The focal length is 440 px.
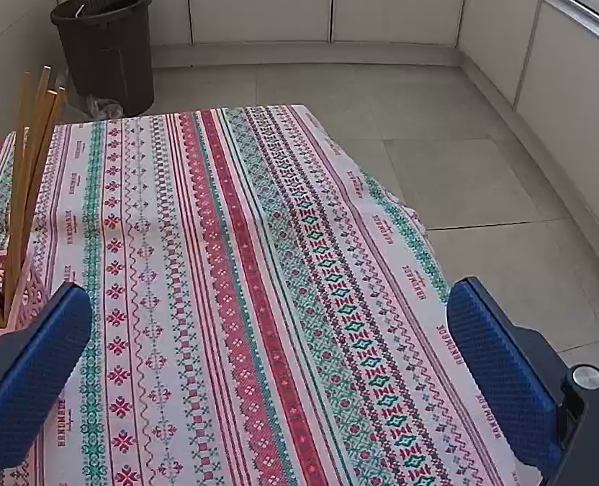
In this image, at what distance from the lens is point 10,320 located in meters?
0.231

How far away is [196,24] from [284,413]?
111.4 centimetres

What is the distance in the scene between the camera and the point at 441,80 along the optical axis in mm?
1213

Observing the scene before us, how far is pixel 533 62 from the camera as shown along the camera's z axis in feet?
2.739

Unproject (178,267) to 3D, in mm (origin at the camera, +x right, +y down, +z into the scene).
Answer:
(-109, 24, 397)

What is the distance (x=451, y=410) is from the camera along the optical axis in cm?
30.8

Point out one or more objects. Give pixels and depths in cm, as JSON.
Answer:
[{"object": "bare cloth", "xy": [248, 300], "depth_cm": 37.9}]

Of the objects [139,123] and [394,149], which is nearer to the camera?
[139,123]

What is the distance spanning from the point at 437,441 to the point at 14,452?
29.2 cm

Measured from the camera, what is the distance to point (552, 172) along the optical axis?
867 millimetres

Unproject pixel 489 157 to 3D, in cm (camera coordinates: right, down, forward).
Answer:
(44.9, -18.4, 96.1)

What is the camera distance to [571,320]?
2.164 feet

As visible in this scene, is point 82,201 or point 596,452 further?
point 82,201

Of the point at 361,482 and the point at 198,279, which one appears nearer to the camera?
the point at 361,482

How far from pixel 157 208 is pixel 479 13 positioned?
105.4 cm

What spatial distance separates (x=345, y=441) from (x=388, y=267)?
172 millimetres

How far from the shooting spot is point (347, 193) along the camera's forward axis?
47.1 centimetres

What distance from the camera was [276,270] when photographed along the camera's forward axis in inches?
15.81
